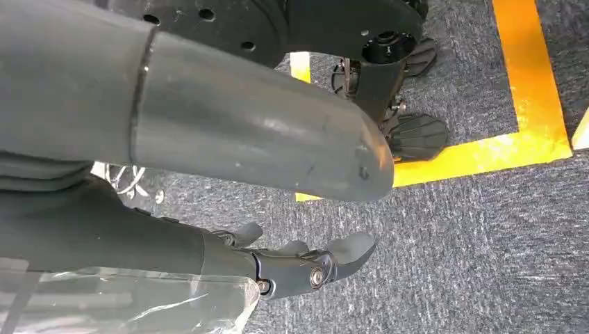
pixel (370, 291) distance from viewpoint (centimetres) ... 66
pixel (419, 221) z distance from camera (centimetres) ... 63
depth of pixel (395, 72) (centimetres) ... 35
est. distance pixel (553, 119) to pixel (269, 55) (centimetres) ... 59
viewer distance to pixel (432, 35) (centimetres) ... 71
farther item, pixel (483, 111) vs pixel (269, 55) ... pixel (483, 111)
pixel (553, 119) camera distance (centimetres) ... 54
d(pixel (370, 291), pixel (432, 35)) (centimetres) ... 61
